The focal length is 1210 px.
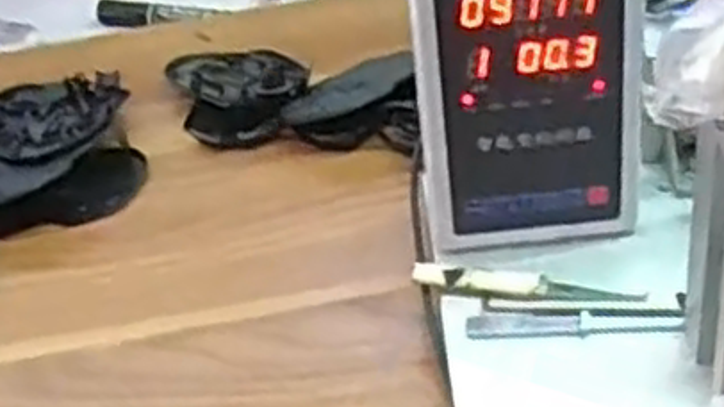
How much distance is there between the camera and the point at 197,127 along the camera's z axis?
31.71 inches

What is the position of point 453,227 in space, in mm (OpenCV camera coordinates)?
(48, 13, 635)

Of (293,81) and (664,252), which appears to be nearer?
(664,252)

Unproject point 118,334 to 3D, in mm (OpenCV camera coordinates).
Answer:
(-137, 74, 675)

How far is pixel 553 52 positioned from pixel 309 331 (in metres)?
0.203

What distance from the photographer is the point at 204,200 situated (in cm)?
75.6

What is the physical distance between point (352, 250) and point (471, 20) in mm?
193

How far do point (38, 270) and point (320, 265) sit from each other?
0.543ft

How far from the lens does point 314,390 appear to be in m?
0.615

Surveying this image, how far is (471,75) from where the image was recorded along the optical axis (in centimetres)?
58.1

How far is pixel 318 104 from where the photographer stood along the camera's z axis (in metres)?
0.788

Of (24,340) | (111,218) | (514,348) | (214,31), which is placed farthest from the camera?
(214,31)

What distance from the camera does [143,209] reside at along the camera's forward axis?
2.475ft

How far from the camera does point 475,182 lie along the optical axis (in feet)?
2.026

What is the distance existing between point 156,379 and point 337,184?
182mm

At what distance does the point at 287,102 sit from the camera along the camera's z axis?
2.601 ft

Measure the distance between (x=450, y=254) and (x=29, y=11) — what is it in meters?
0.544

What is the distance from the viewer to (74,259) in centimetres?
71.7

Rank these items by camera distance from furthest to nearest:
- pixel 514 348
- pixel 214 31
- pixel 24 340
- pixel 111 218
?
1. pixel 214 31
2. pixel 111 218
3. pixel 24 340
4. pixel 514 348

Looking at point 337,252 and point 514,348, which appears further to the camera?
point 337,252

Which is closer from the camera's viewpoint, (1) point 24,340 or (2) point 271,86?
(1) point 24,340

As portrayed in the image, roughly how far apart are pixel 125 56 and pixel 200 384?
1.084 feet

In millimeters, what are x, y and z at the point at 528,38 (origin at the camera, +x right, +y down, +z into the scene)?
(79, -78, 572)
